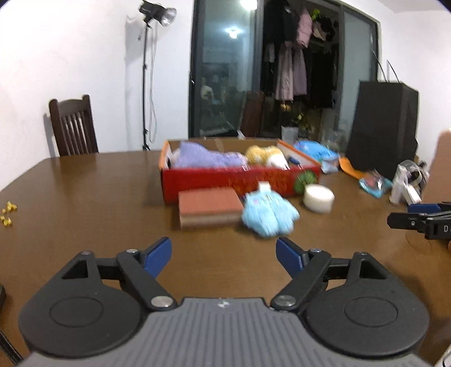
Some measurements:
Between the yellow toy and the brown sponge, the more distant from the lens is the yellow toy.
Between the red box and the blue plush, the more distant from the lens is the red box.
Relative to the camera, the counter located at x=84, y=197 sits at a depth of 0.376 metres.
